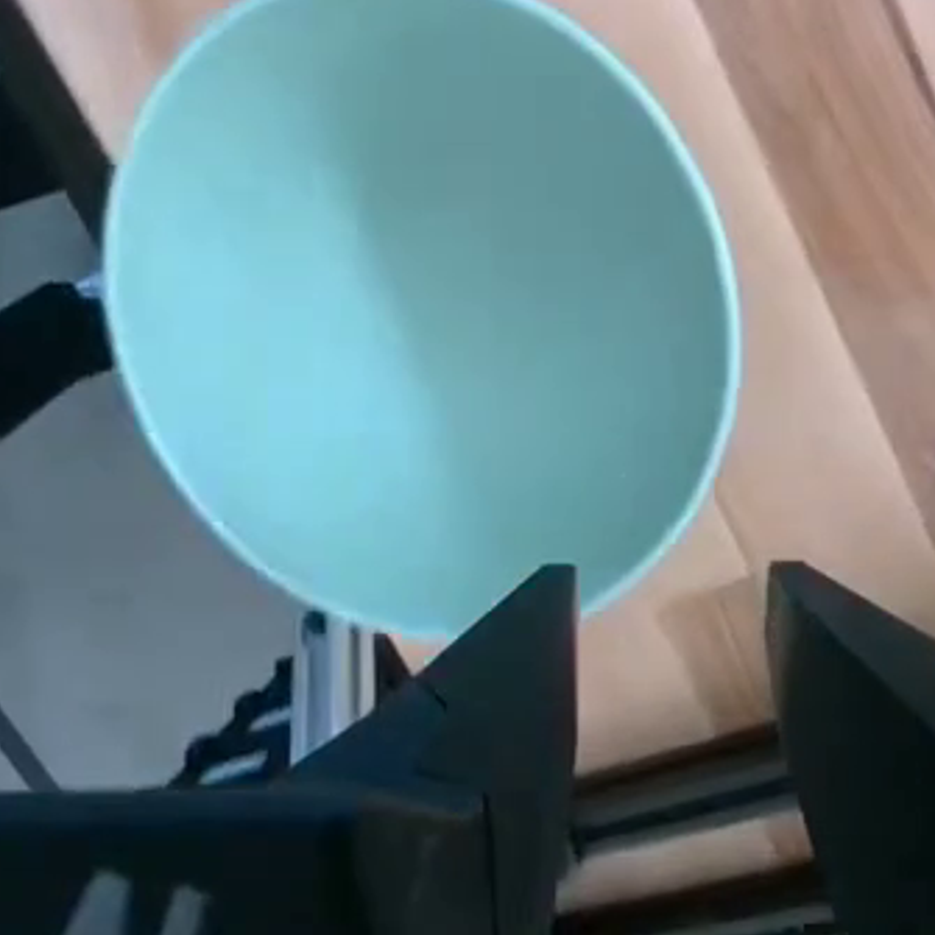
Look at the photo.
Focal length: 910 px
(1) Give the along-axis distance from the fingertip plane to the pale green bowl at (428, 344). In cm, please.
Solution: 17
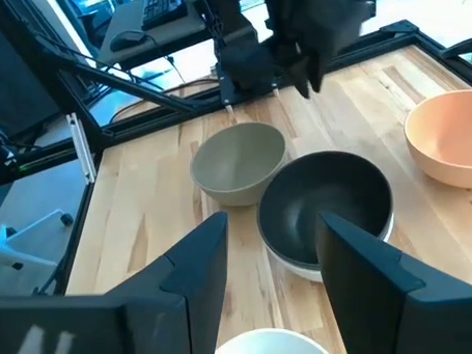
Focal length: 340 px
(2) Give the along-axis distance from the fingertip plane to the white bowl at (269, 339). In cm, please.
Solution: 14
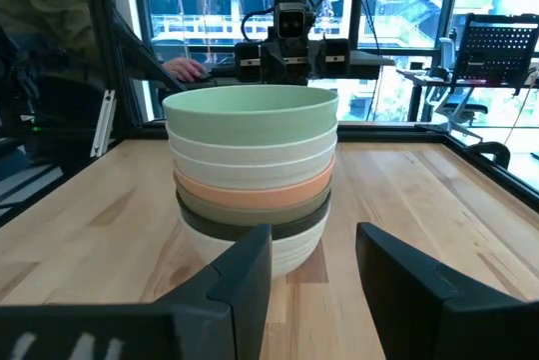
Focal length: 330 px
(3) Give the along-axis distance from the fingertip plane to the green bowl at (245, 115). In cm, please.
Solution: 12
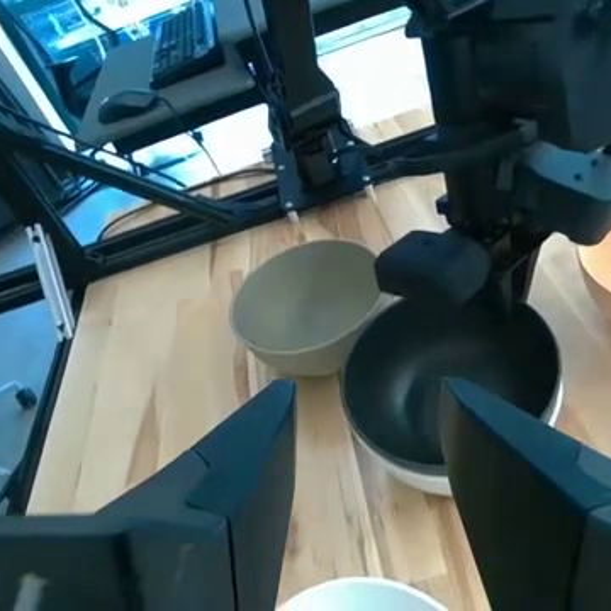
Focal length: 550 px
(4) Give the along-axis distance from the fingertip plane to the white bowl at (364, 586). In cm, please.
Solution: 14
